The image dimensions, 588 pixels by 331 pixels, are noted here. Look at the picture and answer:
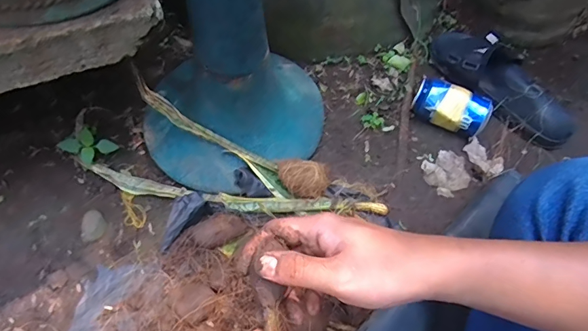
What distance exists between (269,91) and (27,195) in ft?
1.267

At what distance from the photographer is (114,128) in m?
0.655

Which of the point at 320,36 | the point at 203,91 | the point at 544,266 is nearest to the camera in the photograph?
the point at 544,266

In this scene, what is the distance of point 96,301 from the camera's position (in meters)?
0.539

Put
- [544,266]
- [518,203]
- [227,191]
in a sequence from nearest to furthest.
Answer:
1. [544,266]
2. [518,203]
3. [227,191]

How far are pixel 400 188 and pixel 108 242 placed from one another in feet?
1.412

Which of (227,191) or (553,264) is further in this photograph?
(227,191)

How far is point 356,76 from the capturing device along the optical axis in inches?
28.86

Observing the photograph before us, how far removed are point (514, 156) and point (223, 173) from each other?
1.534 ft

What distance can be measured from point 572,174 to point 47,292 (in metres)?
0.619

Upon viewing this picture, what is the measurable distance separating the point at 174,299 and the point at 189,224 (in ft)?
0.333

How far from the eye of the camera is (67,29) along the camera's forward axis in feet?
1.269

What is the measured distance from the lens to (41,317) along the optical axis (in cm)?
53.2

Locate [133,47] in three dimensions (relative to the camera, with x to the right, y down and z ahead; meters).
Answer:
(-0.166, -0.122, 0.431)

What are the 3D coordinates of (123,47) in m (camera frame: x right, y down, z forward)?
(-0.174, -0.120, 0.424)

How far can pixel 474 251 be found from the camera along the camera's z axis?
287 mm

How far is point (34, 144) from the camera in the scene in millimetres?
645

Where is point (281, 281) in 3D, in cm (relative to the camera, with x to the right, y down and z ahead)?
(-0.9, 8.0, 28.7)

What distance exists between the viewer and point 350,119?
696 mm

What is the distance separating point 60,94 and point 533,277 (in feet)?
2.335

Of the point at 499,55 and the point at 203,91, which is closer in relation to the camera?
the point at 203,91

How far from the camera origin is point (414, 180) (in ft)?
2.113

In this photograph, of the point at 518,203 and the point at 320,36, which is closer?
the point at 518,203
